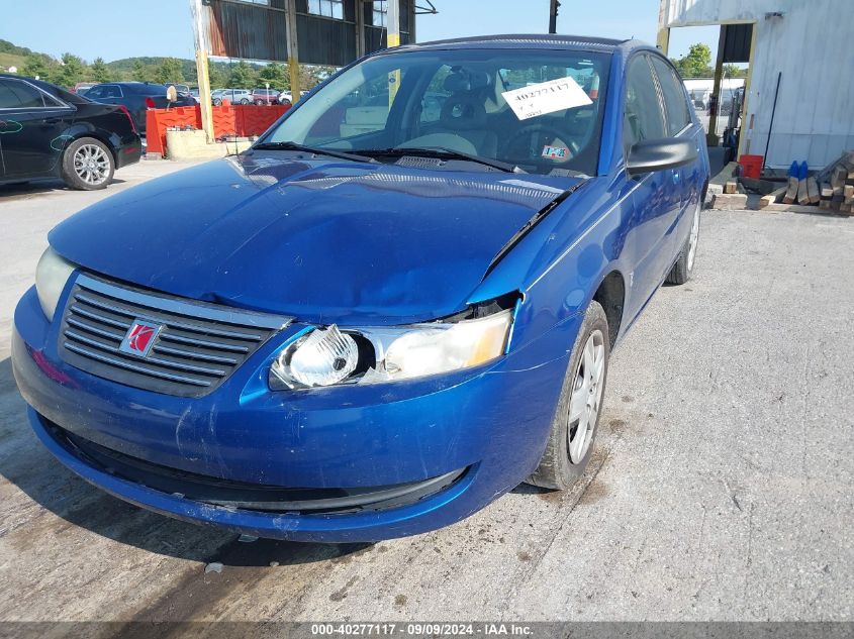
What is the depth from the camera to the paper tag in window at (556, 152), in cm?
293.0
